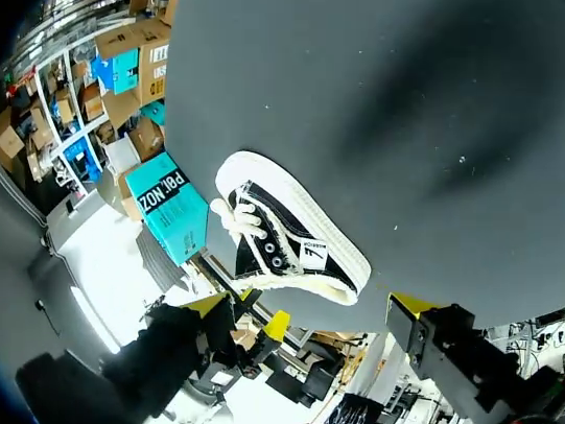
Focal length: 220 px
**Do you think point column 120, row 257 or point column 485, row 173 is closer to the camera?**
That would be point column 485, row 173.

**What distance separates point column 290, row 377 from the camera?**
It's about 250.9 cm away.

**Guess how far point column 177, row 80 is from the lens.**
I'd say 33.1 cm.

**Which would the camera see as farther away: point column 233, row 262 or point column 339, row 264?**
It's point column 233, row 262.

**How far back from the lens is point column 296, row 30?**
It's about 15.3 cm away.

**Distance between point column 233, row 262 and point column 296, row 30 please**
I get 66.8 cm.

